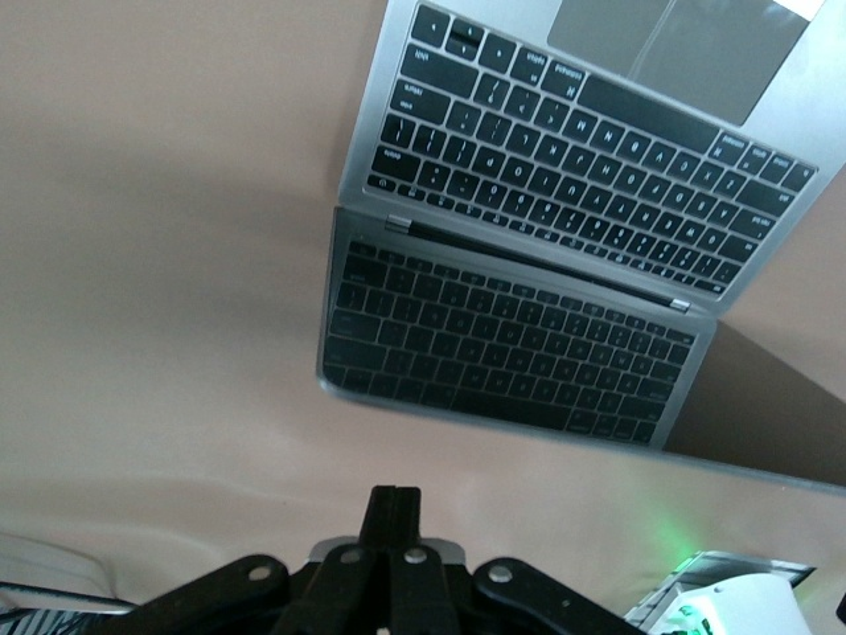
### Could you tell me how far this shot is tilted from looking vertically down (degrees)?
~34 deg

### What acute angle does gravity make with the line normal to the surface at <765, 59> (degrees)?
~0 deg

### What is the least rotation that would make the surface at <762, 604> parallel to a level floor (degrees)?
~61 deg

